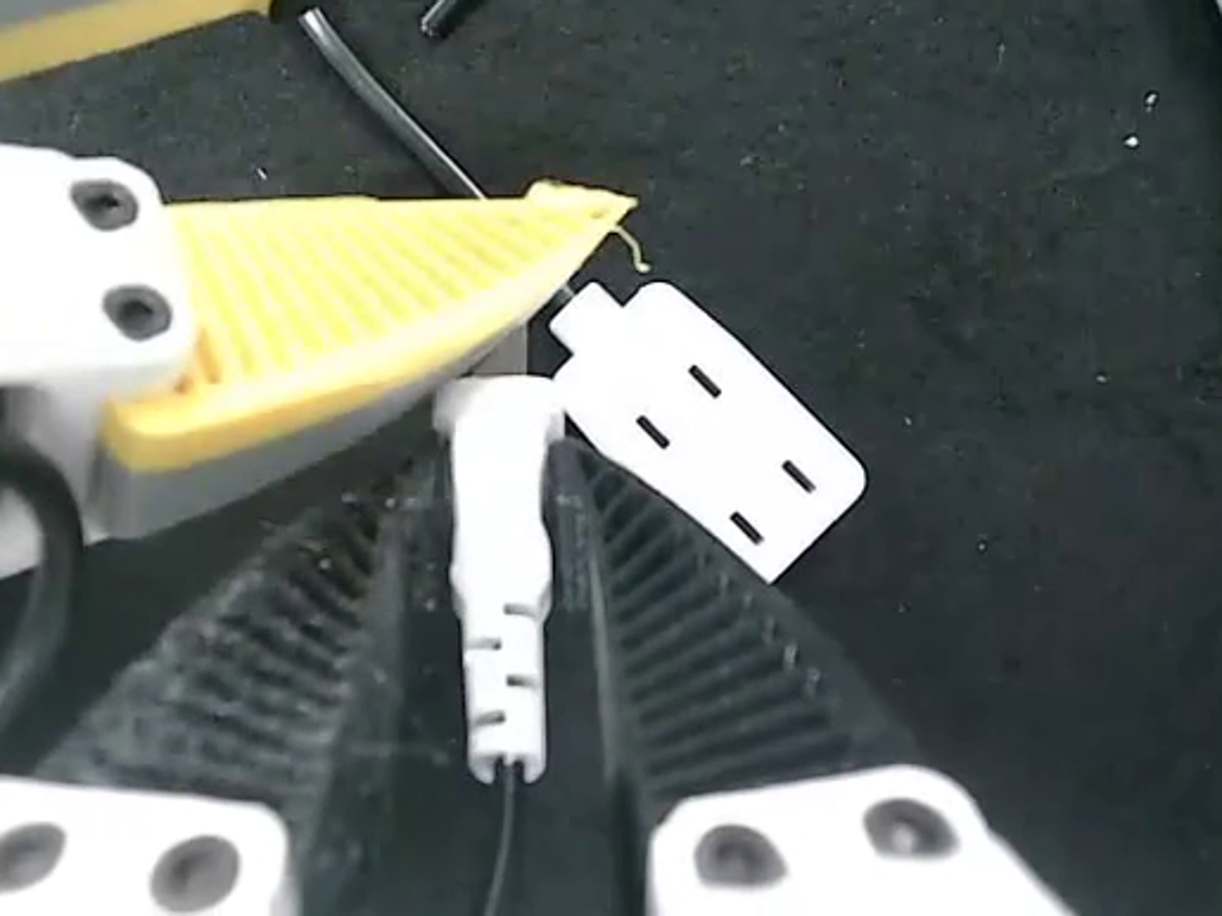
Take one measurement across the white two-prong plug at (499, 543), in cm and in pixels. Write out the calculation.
Actual size ~ 4.1 cm
Edges: (499, 378), (499, 765)
Size in pixels = 765 - 378 = 387 px
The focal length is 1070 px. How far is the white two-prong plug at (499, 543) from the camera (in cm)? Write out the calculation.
Distance = focal length * actual size / size in pixels = 1070 * 4.1 / 387 = 11.3 cm
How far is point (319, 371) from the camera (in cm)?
9.2
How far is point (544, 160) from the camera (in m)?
0.20
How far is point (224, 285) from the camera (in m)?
0.09
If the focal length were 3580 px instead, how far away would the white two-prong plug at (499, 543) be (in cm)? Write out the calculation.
Distance = focal length * actual size / size in pixels = 3580 * 4.1 / 387 = 37.9 cm
